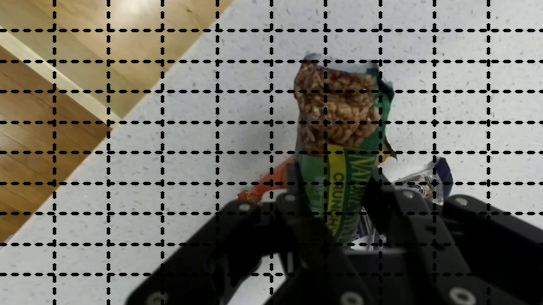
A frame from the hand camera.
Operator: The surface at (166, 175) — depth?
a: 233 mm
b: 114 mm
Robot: a
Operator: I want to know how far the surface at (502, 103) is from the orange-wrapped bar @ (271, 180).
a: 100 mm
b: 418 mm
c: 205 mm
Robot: c
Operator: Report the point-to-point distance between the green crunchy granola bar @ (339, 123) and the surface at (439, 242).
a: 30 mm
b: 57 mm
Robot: b
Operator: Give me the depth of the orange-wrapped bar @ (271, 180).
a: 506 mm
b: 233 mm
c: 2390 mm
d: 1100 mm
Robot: b
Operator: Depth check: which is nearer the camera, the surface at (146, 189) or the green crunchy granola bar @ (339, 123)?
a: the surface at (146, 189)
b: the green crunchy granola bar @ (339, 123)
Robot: b
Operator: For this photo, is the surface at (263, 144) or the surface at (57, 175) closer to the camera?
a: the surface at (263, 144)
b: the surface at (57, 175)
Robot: a
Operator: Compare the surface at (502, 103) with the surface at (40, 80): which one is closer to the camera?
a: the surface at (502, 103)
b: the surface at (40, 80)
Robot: a
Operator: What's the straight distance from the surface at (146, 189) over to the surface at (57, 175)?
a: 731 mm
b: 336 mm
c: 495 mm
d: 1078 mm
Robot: d
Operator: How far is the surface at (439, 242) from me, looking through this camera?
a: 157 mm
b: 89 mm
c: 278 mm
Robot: b
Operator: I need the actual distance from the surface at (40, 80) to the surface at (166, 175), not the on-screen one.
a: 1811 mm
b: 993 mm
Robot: b
